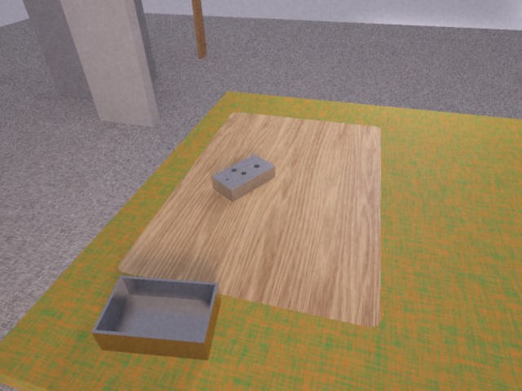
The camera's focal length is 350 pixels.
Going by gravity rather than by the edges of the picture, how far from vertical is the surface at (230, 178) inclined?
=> 89 degrees.
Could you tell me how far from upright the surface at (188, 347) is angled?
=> 0 degrees.
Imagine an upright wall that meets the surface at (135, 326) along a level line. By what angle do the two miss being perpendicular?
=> 0 degrees.
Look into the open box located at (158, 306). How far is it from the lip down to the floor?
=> 33 millimeters.
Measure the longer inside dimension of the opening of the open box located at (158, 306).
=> 112 millimeters.
